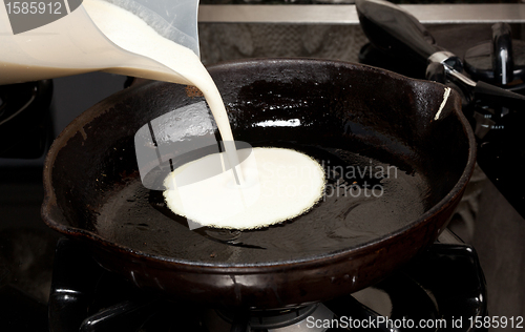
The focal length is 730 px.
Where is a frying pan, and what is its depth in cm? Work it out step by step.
Location: (303, 242)
Edges: (42, 210), (474, 157)
Size in the image = sqrt((474 - 42)**2 + (210 - 157)**2) = 435 px
True size ~ 27.3 cm
Depth = focal length * true size / size in the image = 730 * 27.3 / 435 = 45.8 cm
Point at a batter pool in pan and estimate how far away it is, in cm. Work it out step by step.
Location: (250, 200)
Edges: (166, 198), (323, 181)
Size in the image = sqrt((323 - 166)**2 + (198 - 181)**2) = 158 px
True size ~ 10.5 cm
Depth = focal length * true size / size in the image = 730 * 10.5 / 158 = 48.5 cm
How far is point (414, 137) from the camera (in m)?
0.488
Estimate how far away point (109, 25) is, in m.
0.450
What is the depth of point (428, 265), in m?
0.398
